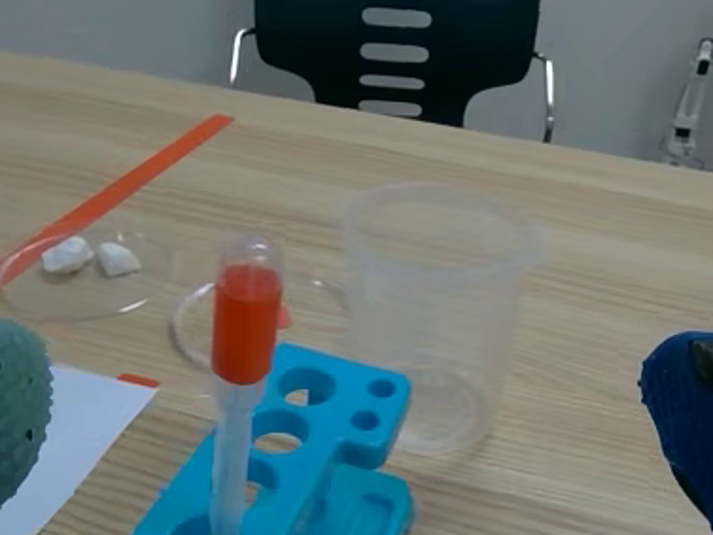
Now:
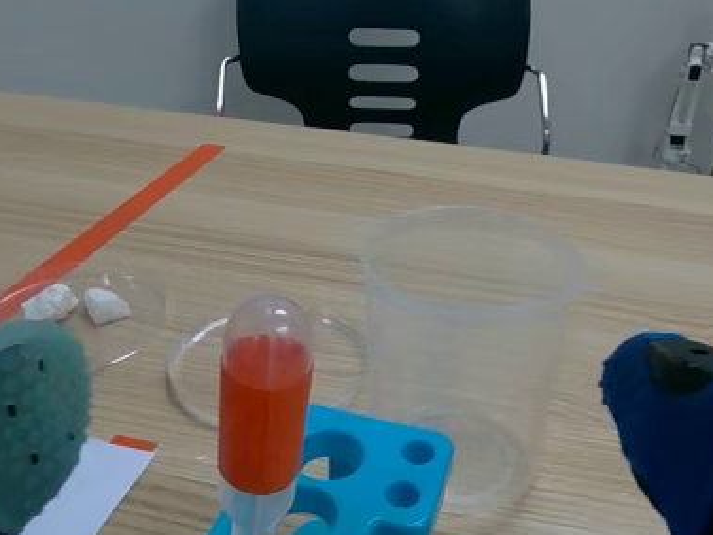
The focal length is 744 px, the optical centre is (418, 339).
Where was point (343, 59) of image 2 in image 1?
[355, 37]
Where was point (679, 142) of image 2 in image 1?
[685, 135]
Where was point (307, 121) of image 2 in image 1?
[316, 97]
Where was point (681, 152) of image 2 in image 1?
[686, 144]
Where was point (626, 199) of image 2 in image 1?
[610, 186]
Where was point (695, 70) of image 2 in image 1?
[703, 65]
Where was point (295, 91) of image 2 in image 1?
[308, 66]
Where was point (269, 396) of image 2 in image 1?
[249, 307]
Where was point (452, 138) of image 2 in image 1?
[458, 121]
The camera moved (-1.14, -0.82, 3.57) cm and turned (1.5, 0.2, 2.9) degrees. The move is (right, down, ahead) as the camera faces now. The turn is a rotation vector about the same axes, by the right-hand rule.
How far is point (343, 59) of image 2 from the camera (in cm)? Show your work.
Match in image 1: (355, 37)
Lens distortion: small
Corrected for the turn = (355, 37) rotated by (-1.5, -0.2, -2.9) degrees = (338, 63)
Shift in x = 338 - 343 = -5 px, too small to triangulate
Depth ≈ 117.9 cm
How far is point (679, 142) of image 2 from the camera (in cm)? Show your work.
Match in image 1: (685, 135)
Lens distortion: small
Corrected for the turn = (685, 135) rotated by (-1.5, -0.2, -2.9) degrees = (670, 143)
Shift in x = 670 - 679 = -9 px, too small to triangulate
Depth ≈ 175.3 cm
